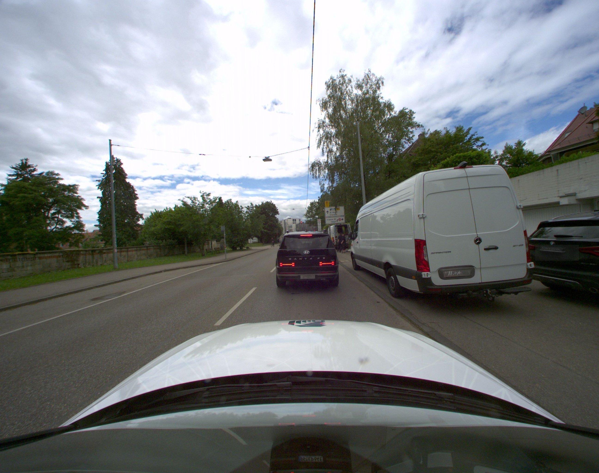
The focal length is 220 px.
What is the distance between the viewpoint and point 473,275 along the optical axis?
387 centimetres

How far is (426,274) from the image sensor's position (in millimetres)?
3922

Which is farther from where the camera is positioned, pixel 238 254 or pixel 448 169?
pixel 238 254

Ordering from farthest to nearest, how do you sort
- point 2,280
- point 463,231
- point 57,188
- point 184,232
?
point 57,188 > point 184,232 > point 2,280 > point 463,231

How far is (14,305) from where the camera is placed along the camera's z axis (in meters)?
6.68

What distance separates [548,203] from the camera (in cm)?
884

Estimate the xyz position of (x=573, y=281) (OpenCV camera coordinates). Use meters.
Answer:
(4.69, 0.79, 3.90)

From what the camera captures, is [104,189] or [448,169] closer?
[448,169]

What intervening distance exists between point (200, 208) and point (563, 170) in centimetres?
2310

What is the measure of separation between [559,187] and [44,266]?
82.4 ft

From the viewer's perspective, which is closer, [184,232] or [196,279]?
[196,279]

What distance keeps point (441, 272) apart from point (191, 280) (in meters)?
8.86

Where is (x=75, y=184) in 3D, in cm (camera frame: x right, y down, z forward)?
(-4071, -888, 3995)

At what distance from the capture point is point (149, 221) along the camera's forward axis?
27581 mm

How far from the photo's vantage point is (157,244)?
88.7 feet

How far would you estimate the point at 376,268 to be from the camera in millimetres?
6467

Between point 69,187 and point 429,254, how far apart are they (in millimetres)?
56751

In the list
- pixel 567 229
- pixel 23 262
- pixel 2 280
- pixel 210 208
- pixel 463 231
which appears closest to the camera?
pixel 463 231

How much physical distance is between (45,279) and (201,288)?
10.0 metres

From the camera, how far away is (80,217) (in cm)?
4052

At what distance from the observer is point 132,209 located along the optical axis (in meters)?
44.5

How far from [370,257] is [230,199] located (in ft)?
91.5

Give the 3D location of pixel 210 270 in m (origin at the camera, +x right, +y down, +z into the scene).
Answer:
(-5.22, 1.95, 12.52)
